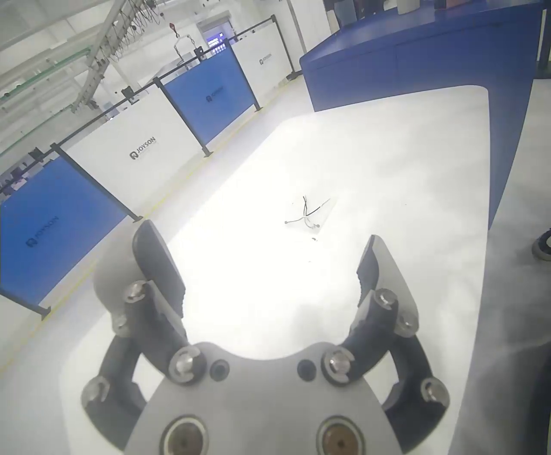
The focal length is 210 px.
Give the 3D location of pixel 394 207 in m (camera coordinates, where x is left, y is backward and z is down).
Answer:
(-0.198, -0.317, -0.031)

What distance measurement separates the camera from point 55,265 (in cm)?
219.3

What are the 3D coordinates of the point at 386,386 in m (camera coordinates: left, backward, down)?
(-0.114, -0.188, 0.153)

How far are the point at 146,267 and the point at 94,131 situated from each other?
3086mm

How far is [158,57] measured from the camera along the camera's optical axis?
4292 mm

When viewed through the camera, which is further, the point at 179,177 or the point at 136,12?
the point at 136,12

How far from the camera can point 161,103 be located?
2.666 metres

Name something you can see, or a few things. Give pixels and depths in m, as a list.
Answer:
- table (387,142): 0.430 m
- blue cabinet (408,56): 0.521 m

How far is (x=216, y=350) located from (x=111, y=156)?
3133 mm

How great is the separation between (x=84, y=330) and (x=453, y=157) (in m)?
2.546

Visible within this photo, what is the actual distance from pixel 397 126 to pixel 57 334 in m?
2.963

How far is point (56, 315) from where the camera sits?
2.047m

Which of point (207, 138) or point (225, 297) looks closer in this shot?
point (225, 297)

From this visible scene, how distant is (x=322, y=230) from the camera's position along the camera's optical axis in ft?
1.153

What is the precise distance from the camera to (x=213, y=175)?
2.624 m

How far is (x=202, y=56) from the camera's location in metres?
3.036

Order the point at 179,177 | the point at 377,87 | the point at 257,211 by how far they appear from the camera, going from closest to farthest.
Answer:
1. the point at 257,211
2. the point at 377,87
3. the point at 179,177

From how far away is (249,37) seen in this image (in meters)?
3.341
